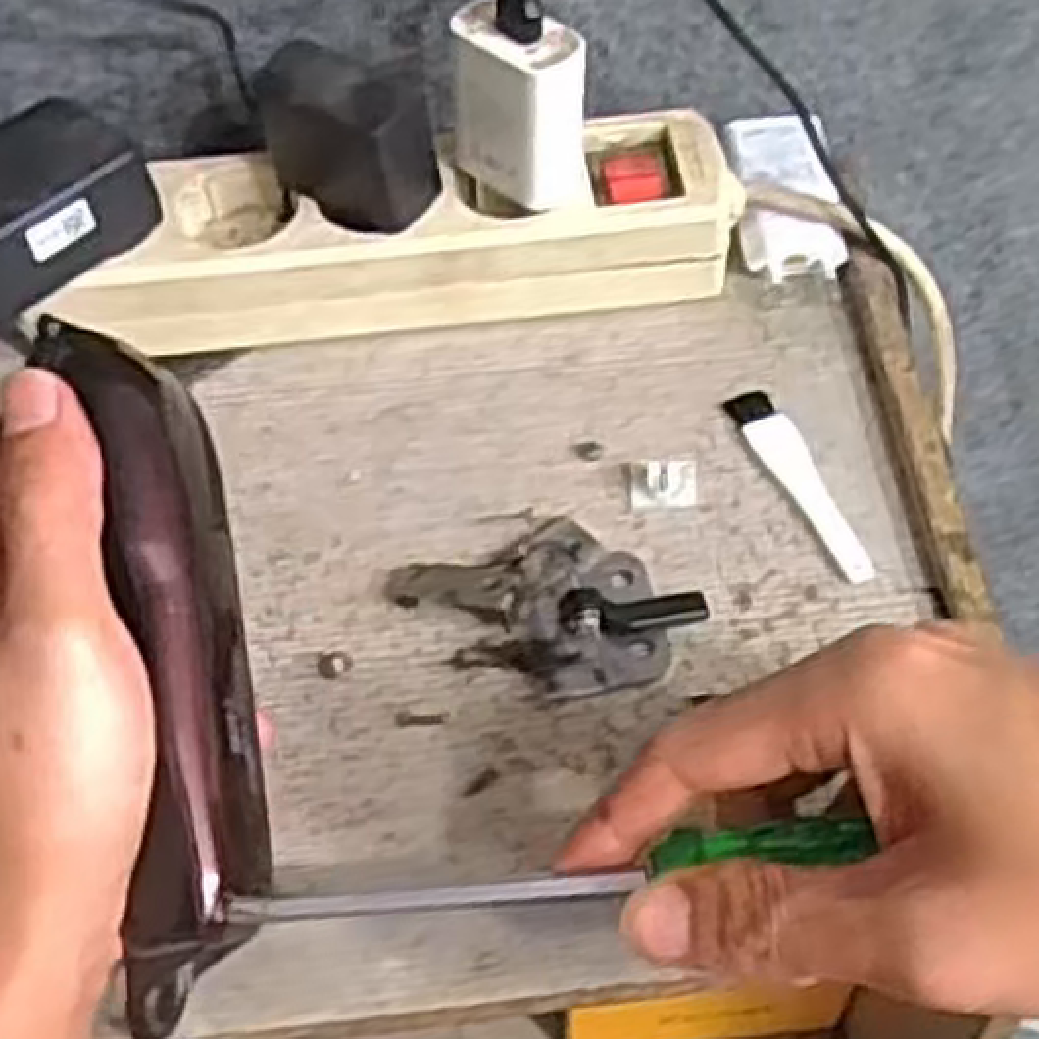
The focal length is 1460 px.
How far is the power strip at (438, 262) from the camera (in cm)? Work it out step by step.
Edge pixels: (25, 312), (729, 244)
True span across the view ≈ 23.6 cm
Span in pixels = √((729 - 25)² + (312 - 244)²) = 707 px
Depth = focal length · true span / span in pixels = 1460 · 23.6 / 707 = 48.7 cm
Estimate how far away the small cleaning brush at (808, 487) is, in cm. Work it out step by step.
Edge pixels: (739, 393), (875, 577)
True span across the view ≈ 7.1 cm
Span in pixels = √((875 - 739)² + (577 - 393)²) = 229 px
Depth = focal length · true span / span in pixels = 1460 · 7.1 / 229 = 45.3 cm
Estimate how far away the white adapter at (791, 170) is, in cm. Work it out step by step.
Edge pixels: (774, 115), (797, 277)
True span across the view ≈ 5.7 cm
Span in pixels = √((797 - 774)² + (277 - 115)²) = 164 px
Depth = focal length · true span / span in pixels = 1460 · 5.7 / 164 = 50.7 cm
